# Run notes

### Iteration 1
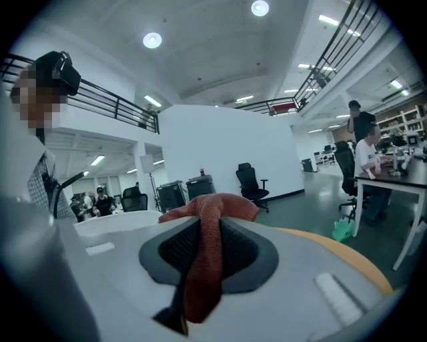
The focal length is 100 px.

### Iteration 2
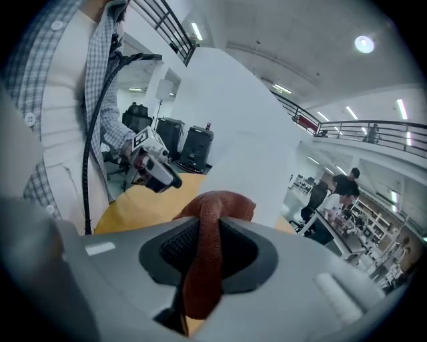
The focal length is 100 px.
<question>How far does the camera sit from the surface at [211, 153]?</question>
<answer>Somewhere near 2.60 m.</answer>
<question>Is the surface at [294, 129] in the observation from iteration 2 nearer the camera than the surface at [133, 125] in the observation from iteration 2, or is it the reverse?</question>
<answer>Going with the surface at [133, 125] in the observation from iteration 2.</answer>
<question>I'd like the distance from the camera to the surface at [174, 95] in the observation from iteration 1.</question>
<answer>Depth: 4.37 m.</answer>
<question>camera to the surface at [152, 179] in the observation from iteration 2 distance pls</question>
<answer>Somewhere near 0.23 m.</answer>
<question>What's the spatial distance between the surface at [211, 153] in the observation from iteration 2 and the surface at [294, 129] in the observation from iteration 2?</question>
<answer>Approximately 2.39 m.</answer>
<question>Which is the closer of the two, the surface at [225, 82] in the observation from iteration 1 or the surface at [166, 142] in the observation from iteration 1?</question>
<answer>It looks like the surface at [166, 142] in the observation from iteration 1 is nearer.</answer>
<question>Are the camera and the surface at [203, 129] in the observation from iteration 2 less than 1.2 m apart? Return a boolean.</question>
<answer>False</answer>
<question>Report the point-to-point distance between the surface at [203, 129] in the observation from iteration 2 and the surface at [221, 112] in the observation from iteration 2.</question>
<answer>0.71 m</answer>
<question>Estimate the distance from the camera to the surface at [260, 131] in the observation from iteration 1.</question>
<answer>2.27 m.</answer>
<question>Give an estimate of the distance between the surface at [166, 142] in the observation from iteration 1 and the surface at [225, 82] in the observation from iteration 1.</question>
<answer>It's about 4.32 m.</answer>
